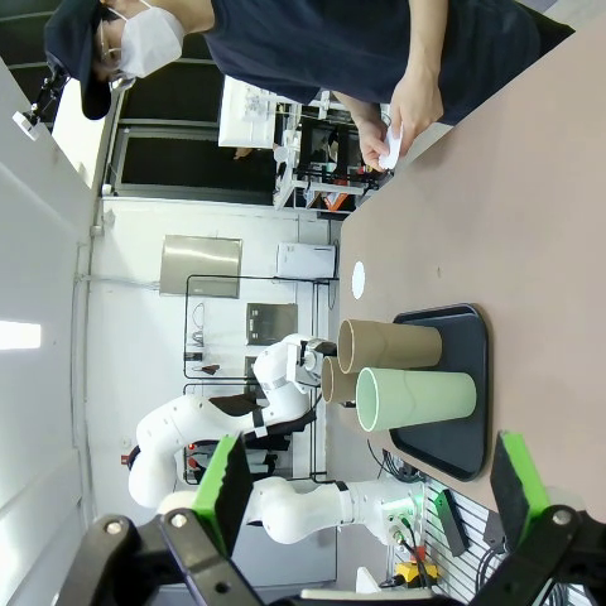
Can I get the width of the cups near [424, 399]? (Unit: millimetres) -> 75 millimetres
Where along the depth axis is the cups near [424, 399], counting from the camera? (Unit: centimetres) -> 59.9 centimetres
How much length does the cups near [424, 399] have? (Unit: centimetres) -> 17.7 centimetres
